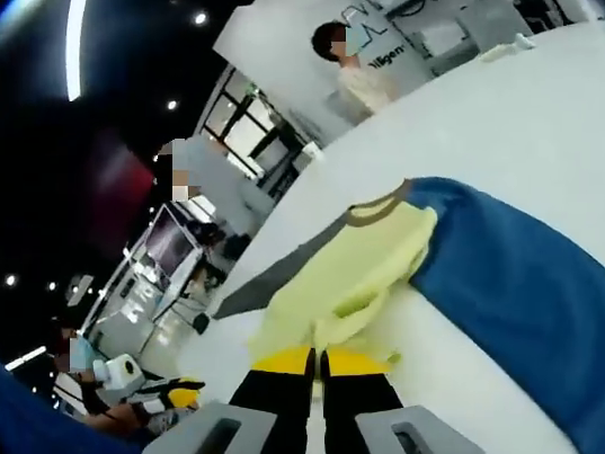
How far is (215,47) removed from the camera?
233.3 cm

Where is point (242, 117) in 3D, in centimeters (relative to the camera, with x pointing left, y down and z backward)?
(105.3, -194.0, -382.3)

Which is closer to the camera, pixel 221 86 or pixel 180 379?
pixel 180 379

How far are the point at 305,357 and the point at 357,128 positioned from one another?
43.35 inches

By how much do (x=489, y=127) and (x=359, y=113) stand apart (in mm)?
918

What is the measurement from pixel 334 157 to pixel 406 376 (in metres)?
0.877

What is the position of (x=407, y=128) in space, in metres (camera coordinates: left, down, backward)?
(-0.275, -0.263, -0.553)

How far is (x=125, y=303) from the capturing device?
436.1cm

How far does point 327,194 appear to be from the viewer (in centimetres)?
65.0

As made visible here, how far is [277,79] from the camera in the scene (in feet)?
7.973

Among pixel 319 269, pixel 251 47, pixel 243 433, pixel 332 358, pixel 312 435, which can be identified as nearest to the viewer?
pixel 243 433

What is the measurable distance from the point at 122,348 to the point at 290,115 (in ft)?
20.555

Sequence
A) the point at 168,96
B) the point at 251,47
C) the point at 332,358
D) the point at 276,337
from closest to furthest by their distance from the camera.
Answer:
the point at 332,358 < the point at 276,337 < the point at 251,47 < the point at 168,96

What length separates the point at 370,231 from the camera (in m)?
0.353

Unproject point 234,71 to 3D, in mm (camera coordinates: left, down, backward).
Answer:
(1129, -2611, -3265)

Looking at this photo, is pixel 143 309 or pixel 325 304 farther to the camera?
pixel 143 309

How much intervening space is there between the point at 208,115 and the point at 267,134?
140.8 cm

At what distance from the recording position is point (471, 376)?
0.378 ft

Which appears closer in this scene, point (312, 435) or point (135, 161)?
point (312, 435)

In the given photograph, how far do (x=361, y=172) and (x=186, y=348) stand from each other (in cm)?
74.4

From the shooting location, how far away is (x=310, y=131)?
8.813 feet

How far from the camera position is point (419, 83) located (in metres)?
1.995

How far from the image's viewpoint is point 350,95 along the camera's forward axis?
1.071 metres
